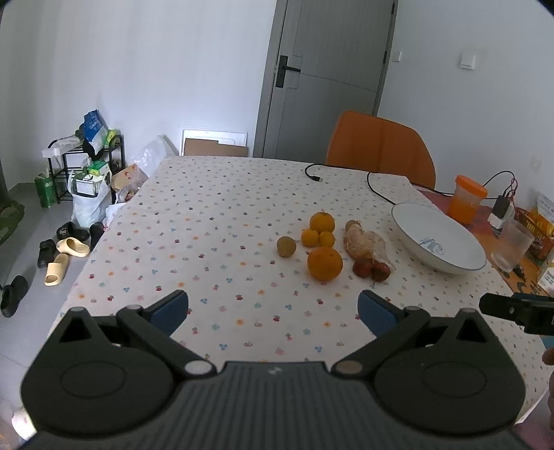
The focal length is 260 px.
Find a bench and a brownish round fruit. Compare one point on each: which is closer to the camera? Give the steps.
Bench: at (207, 215), depth ~ 39.7 cm
Brownish round fruit: at (286, 246), depth ~ 33.5 cm
Compare the depths: 33.5 < 39.7
Closer: brownish round fruit
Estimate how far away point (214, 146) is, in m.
1.696
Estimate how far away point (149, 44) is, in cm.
124.9
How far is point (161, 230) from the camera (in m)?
0.345
